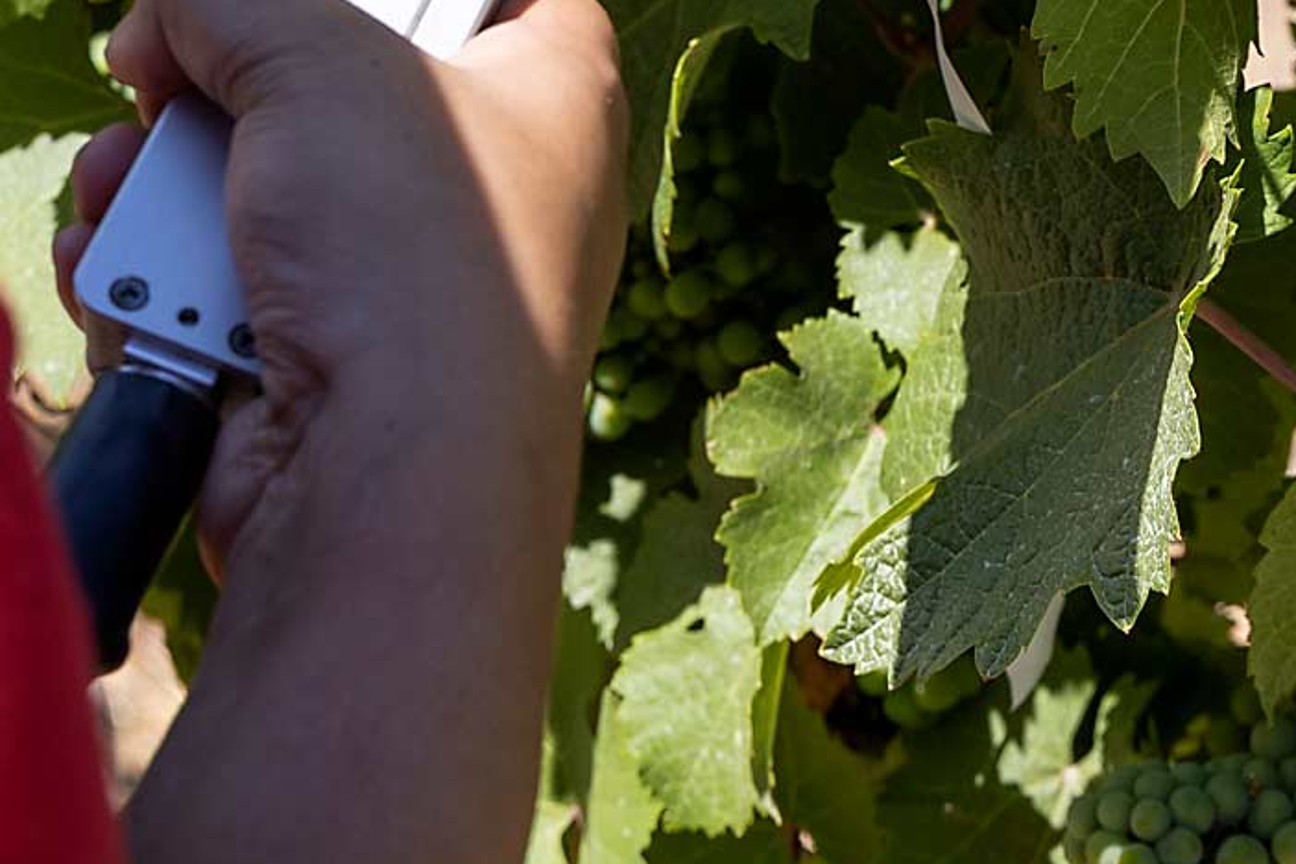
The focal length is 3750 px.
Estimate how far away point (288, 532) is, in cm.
64.7
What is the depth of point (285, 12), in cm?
68.9
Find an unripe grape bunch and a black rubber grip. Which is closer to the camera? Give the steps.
Unripe grape bunch: at (711, 266), depth ≈ 109.9 cm
Black rubber grip: at (128, 490), depth ≈ 67.6 cm
Comparison: 67.6 < 109.9
Answer: black rubber grip
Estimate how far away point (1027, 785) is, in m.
1.081
